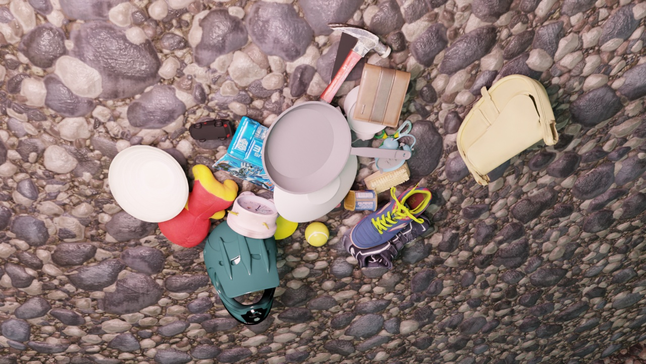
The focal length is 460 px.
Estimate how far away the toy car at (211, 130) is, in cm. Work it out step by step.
Endpoints: (189, 132), (233, 128)
Physical size ≈ 9.4 cm
Apparent size = sqrt((233 - 189)^2 + (132 - 128)^2) = 44 px
Depth = focal length * physical size / apparent size = 460 * 9.4 / 44 = 98.3 cm
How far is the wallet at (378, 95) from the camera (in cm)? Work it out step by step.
Endpoints: (387, 67), (375, 124)
Physical size ≈ 11.9 cm
Apparent size = sqrt((387 - 375)^2 + (124 - 67)^2) = 58 px
Depth = focal length * physical size / apparent size = 460 * 11.9 / 58 = 94.4 cm
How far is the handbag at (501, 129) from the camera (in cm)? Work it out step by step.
Endpoints: (458, 151), (548, 98)
Physical size ≈ 24.1 cm
Apparent size = sqrt((548 - 458)^2 + (151 - 98)^2) = 104 px
Depth = focal length * physical size / apparent size = 460 * 24.1 / 104 = 106.6 cm
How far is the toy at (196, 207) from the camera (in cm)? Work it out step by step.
Endpoints: (211, 170), (168, 239)
Physical size ≈ 19.2 cm
Apparent size = sqrt((211 - 168)^2 + (239 - 170)^2) = 81 px
Depth = focal length * physical size / apparent size = 460 * 19.2 / 81 = 109.0 cm
